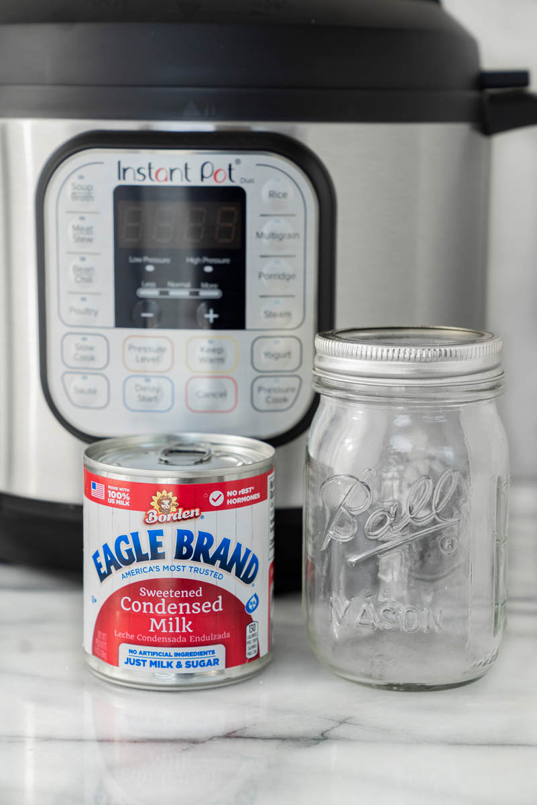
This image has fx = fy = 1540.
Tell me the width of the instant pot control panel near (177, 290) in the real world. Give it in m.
0.127
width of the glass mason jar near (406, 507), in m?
0.078
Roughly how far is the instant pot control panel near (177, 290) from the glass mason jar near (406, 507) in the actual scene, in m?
0.135
